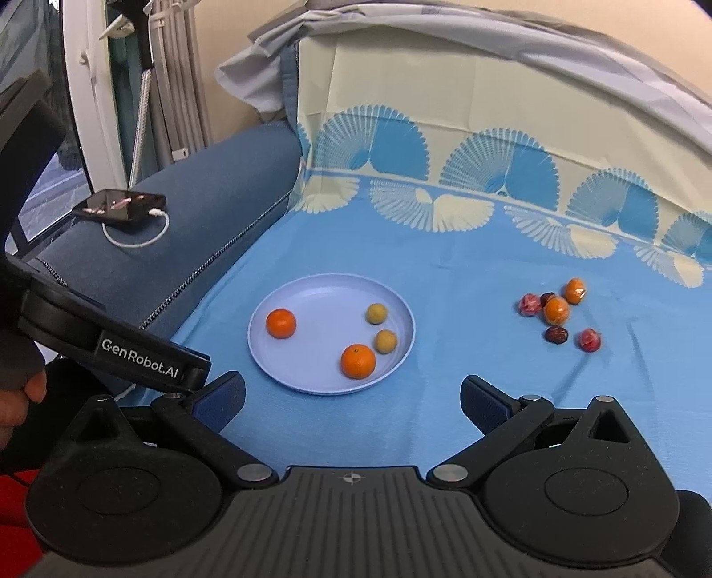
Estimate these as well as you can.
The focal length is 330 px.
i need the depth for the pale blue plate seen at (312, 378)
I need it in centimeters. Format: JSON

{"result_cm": 35.8}

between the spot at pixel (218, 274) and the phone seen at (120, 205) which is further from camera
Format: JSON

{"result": "spot at pixel (218, 274)"}

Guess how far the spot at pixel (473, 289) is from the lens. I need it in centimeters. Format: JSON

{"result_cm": 47.7}

